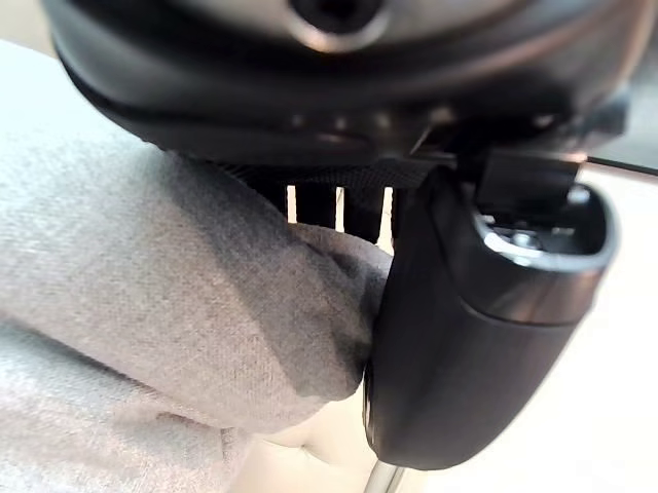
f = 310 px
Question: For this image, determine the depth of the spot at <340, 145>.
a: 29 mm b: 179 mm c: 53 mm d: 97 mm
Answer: c

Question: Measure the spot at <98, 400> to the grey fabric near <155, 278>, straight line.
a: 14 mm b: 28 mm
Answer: b

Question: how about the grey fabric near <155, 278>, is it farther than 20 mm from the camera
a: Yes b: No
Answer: a

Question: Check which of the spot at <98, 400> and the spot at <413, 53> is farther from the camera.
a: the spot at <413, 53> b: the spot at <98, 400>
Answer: b

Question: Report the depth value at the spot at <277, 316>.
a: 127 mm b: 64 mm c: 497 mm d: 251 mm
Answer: b

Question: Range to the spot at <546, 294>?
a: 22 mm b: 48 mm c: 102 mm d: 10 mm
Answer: b

